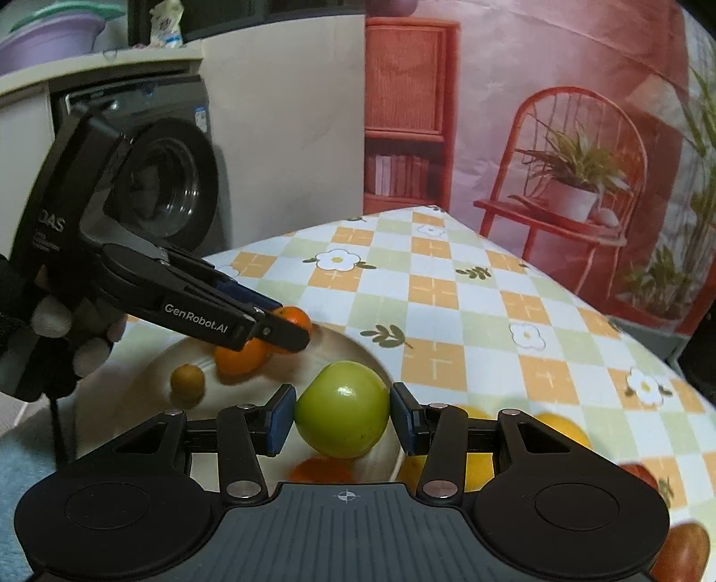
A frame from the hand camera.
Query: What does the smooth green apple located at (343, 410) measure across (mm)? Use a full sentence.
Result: The width across the smooth green apple located at (343, 410) works out to 37 mm.
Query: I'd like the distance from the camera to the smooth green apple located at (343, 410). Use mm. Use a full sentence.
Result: The smooth green apple located at (343, 410) appears at a camera distance of 123 mm.
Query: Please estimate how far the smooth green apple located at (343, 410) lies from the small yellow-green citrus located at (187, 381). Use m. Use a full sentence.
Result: Going straight from the smooth green apple located at (343, 410) to the small yellow-green citrus located at (187, 381) covers 0.152 m.
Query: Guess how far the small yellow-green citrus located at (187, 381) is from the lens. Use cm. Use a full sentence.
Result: In camera coordinates, the small yellow-green citrus located at (187, 381) has a depth of 22.3 cm.
